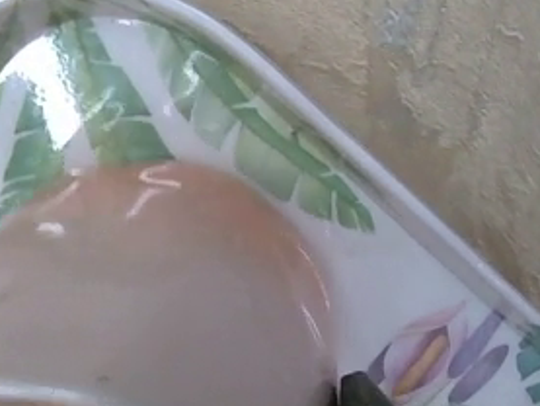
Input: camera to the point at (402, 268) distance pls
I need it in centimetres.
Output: ~18.4 cm
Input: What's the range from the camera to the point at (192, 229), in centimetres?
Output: ~16.2 cm
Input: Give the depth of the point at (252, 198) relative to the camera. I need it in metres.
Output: ~0.178 m
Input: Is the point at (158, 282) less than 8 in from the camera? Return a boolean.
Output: True
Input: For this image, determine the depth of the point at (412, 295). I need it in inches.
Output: ~7.4 in
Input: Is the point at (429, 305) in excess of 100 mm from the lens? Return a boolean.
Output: True
